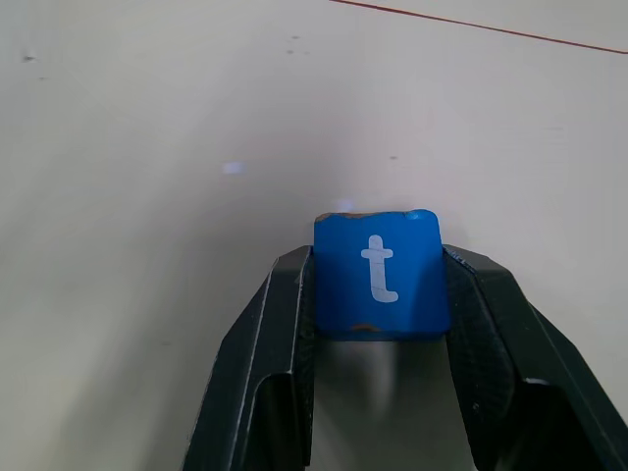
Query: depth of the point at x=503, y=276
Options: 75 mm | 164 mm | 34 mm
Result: 75 mm
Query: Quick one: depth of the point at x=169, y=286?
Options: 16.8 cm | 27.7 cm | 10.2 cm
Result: 10.2 cm
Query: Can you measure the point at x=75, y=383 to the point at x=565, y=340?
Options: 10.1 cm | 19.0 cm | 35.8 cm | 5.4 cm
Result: 10.1 cm
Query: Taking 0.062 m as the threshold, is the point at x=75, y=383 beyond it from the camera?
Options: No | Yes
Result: Yes
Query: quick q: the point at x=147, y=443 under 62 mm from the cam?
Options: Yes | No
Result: No
